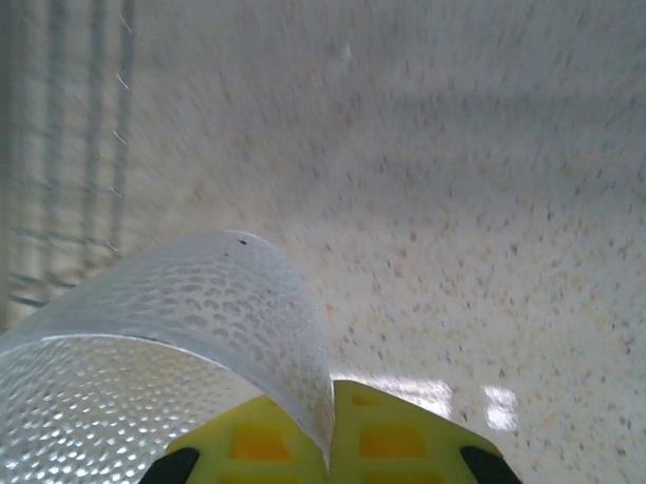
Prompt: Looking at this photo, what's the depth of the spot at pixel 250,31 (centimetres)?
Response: 23.2 cm

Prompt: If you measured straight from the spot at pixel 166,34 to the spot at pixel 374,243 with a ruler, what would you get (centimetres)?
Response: 17.3 cm

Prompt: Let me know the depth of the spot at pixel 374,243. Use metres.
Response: 0.225 m

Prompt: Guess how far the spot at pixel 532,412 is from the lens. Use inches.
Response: 8.3 in

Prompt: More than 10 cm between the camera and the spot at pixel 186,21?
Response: yes

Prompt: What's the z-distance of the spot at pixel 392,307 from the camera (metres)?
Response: 0.225 m

